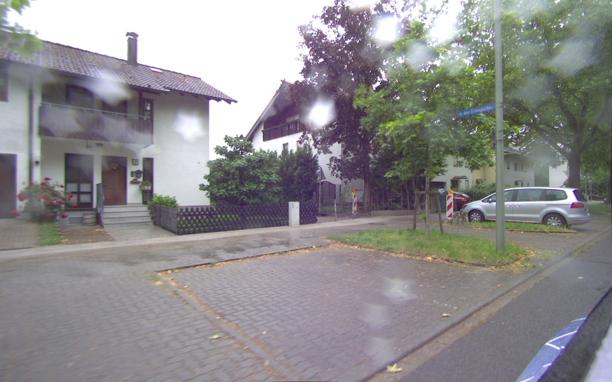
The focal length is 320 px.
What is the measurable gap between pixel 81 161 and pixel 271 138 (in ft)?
58.4

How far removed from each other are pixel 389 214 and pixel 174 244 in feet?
41.7

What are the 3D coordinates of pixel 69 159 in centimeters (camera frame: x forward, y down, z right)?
(1283, -108, -941)

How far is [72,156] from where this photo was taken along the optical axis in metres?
12.9

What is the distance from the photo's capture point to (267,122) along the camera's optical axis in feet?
101

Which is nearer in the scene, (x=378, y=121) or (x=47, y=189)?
(x=378, y=121)

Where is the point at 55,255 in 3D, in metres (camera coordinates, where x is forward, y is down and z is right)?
(7.02, 1.45, -5.47)

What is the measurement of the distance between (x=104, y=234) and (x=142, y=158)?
5214mm

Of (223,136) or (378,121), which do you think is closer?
(378,121)

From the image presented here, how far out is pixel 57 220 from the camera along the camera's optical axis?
1246 cm

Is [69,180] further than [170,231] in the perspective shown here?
Yes

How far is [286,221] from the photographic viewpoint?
14.0 m

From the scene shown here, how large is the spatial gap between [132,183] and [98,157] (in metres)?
1.64

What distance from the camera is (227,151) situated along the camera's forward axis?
13.2 metres

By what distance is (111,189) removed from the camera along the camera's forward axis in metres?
13.8

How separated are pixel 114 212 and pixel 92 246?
15.1ft

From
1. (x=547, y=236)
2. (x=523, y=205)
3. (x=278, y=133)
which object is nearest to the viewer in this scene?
(x=547, y=236)

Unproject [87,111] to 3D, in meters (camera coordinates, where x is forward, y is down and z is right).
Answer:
(13.29, -3.05, -9.00)

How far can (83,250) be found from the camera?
24.9ft

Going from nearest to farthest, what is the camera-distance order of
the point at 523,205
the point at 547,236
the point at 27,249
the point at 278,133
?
the point at 27,249
the point at 547,236
the point at 523,205
the point at 278,133

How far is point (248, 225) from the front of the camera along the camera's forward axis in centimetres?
1217

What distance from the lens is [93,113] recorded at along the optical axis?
1210cm

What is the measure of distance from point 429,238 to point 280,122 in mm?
24421
